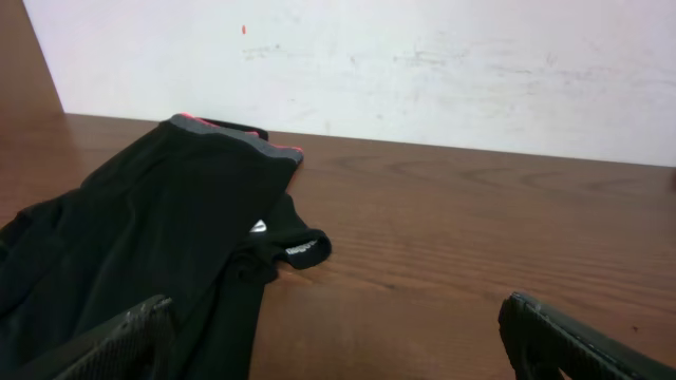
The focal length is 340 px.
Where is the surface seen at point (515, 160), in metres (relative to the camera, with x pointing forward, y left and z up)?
(0.585, -0.300, 0.050)

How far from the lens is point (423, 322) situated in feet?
0.952

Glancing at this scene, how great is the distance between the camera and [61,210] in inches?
12.76

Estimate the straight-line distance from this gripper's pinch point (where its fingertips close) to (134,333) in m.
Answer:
0.049

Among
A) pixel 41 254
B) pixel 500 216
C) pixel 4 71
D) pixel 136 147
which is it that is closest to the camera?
pixel 41 254

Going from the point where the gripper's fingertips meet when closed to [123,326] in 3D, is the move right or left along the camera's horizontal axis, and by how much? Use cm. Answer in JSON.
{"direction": "left", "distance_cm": 4.6}

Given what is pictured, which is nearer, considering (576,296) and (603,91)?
(576,296)

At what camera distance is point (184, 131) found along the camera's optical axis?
1.665 feet

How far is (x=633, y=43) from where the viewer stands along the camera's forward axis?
51.3 cm

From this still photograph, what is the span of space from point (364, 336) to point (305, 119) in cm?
42.0

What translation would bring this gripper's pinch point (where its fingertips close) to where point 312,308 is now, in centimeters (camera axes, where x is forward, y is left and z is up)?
(19.9, 2.4, -6.8)

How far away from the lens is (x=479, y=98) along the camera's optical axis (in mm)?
569

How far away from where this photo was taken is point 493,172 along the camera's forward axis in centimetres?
54.0

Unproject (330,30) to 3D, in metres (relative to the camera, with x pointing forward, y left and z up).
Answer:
(0.531, 0.017, 0.249)

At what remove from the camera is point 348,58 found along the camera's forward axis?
55.2cm

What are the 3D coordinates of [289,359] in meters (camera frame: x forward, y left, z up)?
(0.254, 0.038, -0.126)

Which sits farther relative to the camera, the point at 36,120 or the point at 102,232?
the point at 36,120

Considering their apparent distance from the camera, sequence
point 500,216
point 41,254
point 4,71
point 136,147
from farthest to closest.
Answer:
point 4,71 > point 136,147 > point 500,216 > point 41,254

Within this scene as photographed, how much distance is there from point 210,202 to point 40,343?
17.8 cm

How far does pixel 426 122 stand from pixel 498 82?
12.9 cm

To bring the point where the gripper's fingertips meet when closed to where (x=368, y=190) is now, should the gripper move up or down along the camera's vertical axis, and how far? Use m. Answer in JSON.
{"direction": "up", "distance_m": 0.033}

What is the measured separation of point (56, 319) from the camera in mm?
244

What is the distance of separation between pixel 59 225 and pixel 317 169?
1.001ft

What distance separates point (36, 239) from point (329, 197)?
11.49 inches

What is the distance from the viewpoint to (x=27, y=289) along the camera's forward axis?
259 mm

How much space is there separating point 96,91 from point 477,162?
26.71 inches

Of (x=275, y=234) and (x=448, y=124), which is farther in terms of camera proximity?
(x=448, y=124)
